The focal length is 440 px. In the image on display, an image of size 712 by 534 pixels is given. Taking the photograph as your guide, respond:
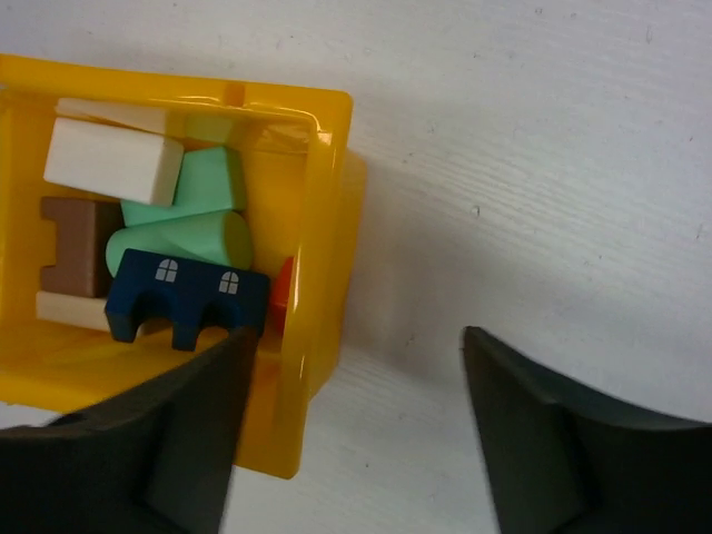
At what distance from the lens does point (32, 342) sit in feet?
0.590

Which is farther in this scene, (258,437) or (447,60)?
(447,60)

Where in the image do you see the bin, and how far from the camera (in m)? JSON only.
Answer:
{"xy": [325, 189], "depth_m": 0.123}

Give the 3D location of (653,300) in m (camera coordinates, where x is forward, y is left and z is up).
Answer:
(0.174, -0.116, -0.011)

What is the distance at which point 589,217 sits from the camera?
17.4 cm

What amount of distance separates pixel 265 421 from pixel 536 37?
173mm

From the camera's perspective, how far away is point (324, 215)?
0.124m

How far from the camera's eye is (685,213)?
0.167 metres

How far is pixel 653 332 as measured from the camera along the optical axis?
0.575ft

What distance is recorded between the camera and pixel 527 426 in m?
0.092

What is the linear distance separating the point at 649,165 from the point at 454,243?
8.0 centimetres

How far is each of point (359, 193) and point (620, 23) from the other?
11.6 centimetres

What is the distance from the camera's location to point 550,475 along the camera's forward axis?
0.081 metres

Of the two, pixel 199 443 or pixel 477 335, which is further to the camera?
pixel 477 335

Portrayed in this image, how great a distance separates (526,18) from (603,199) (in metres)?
0.076

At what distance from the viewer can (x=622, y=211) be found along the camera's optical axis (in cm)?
17.1

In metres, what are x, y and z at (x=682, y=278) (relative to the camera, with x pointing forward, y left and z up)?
(0.170, -0.125, -0.002)

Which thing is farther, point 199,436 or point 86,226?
point 86,226
